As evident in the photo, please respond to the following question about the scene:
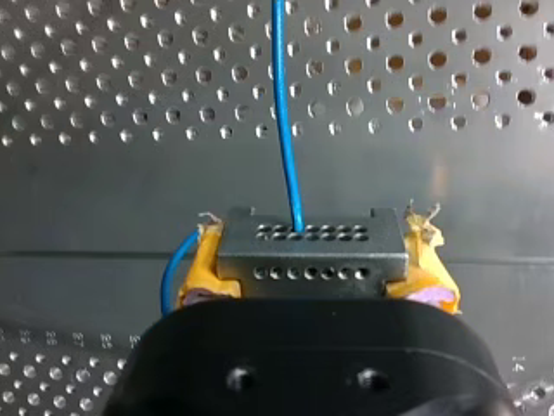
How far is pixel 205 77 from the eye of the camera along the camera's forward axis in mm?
307

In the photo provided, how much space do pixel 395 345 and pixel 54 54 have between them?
1.031 ft

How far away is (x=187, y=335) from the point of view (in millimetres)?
84

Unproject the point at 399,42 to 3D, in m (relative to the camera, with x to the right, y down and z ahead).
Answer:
(0.064, -0.086, 0.271)

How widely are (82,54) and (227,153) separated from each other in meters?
0.11

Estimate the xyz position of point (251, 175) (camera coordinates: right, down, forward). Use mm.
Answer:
(-15, -19, 307)

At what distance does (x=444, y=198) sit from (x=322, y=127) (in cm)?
7.7

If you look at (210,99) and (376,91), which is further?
(210,99)

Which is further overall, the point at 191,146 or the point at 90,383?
the point at 90,383

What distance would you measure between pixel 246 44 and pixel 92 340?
0.22 meters

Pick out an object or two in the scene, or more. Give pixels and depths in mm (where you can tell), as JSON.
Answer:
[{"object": "grey connector", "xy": [309, 255], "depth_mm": 117}, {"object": "blue cable", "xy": [286, 113]}, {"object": "table", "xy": [483, 96], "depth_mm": 262}]

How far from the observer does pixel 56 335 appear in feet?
1.20

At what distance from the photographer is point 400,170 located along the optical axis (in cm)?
28.0

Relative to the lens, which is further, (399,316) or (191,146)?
(191,146)

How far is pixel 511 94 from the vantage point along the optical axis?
25.7cm

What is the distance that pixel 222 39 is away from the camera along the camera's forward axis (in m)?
0.30

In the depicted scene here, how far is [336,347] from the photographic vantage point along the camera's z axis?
0.259ft

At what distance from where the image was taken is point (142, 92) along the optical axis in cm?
31.7
